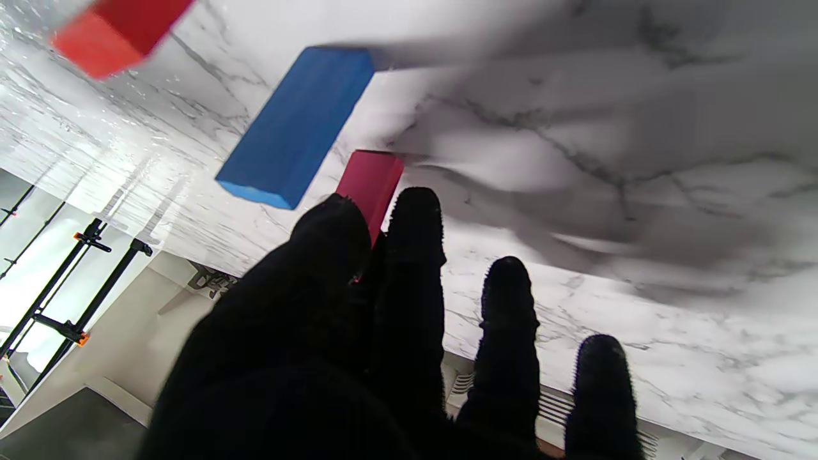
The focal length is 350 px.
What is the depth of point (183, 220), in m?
0.383
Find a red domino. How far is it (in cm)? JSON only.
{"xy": [117, 31], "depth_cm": 4.2}
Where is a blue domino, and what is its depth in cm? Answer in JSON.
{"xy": [298, 125], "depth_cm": 7.6}
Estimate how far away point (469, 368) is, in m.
0.529
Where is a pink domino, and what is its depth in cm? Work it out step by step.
Location: (370, 184)
Endpoints: (339, 182), (389, 201)
Size in pixels = sqrt((389 - 339)**2 + (201 - 182)**2) = 53 px
Physical size ~ 1.9 cm
Distance = focal length * physical size / size in pixels = 350 * 1.9 / 53 = 12.5 cm
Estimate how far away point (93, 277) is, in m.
2.552
